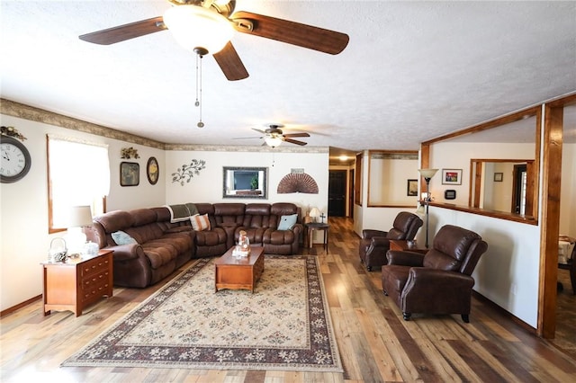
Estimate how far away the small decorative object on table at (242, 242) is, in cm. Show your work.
Endpoints: (246, 231), (237, 257)
True size ≈ 40.6 cm
Size in pixels = sqrt((246 - 237)^2 + (257 - 231)^2) = 28 px
Focal length ≈ 260 px
Depth = focal length * true size / size in pixels = 260 * 40.6 / 28 = 377.0 cm
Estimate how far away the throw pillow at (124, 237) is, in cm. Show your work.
Endpoints: (110, 234), (138, 243)
True size ≈ 42.0 cm
Size in pixels = sqrt((138 - 110)^2 + (243 - 234)^2) = 29 px
Depth = focal length * true size / size in pixels = 260 * 42.0 / 29 = 376.6 cm
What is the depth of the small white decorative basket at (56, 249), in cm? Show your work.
Endpoints: (57, 236), (57, 262)
True size ≈ 28.1 cm
Size in pixels = 262 - 236 = 26 px
Depth = focal length * true size / size in pixels = 260 * 28.1 / 26 = 281.0 cm
